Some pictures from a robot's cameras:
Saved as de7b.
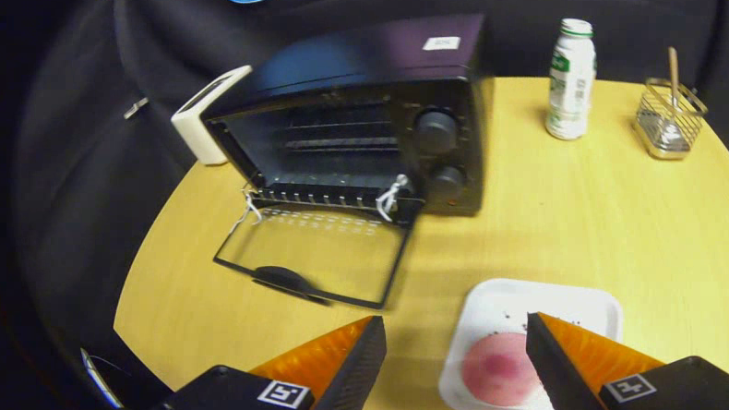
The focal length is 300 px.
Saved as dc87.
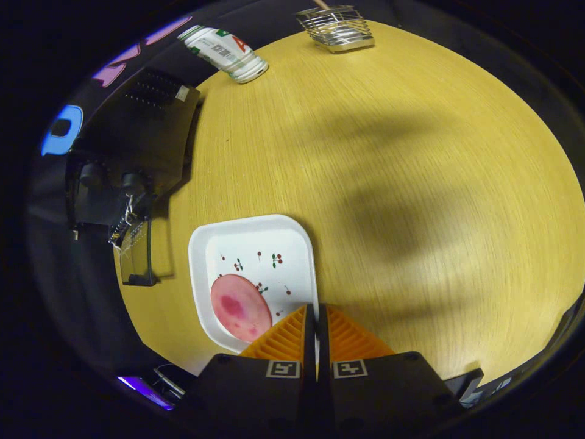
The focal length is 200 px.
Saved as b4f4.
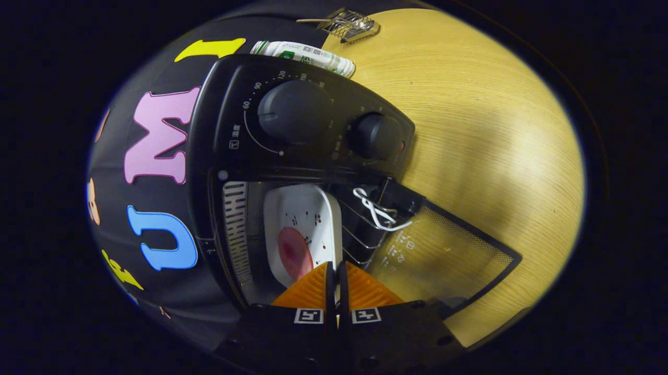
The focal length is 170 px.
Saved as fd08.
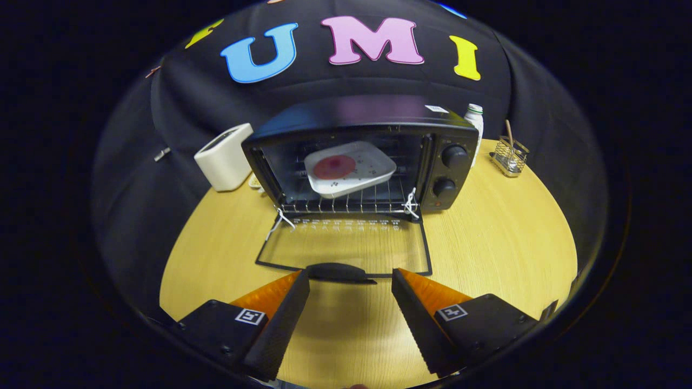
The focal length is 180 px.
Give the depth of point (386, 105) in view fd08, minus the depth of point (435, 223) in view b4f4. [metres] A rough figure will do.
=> 0.08
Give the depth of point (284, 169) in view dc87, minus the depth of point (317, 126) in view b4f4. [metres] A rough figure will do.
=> 0.11
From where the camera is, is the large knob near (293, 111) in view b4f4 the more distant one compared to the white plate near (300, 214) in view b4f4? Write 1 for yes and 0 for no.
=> 0
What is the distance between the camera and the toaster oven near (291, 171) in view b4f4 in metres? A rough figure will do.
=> 0.09
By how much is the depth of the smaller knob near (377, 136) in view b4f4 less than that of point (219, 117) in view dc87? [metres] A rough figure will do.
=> 0.16
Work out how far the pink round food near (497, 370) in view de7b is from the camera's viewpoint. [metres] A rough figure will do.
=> 0.21
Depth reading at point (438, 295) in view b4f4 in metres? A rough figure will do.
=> 0.14
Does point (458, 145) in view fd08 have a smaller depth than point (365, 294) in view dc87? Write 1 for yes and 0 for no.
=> 0
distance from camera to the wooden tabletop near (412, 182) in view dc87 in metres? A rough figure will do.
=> 0.13
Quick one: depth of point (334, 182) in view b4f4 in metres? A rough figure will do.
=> 0.11
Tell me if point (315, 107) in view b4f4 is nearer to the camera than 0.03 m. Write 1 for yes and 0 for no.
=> 0
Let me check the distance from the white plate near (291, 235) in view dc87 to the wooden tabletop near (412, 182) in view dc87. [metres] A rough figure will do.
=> 0.11
